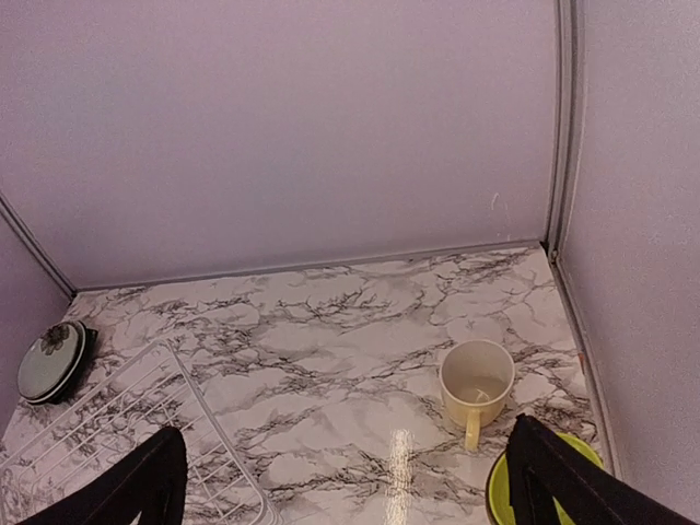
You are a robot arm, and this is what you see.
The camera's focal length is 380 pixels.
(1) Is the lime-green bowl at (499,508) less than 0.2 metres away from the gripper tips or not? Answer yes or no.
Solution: no
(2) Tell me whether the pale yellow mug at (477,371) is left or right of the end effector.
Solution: right
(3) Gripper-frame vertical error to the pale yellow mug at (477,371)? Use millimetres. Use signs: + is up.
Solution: -206
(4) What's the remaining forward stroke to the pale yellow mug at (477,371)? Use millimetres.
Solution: 246
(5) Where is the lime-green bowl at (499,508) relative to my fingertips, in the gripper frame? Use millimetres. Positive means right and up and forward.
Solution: 144, -234, 82
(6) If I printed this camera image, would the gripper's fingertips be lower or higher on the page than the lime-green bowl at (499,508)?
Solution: higher
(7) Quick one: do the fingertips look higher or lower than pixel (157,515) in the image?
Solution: higher
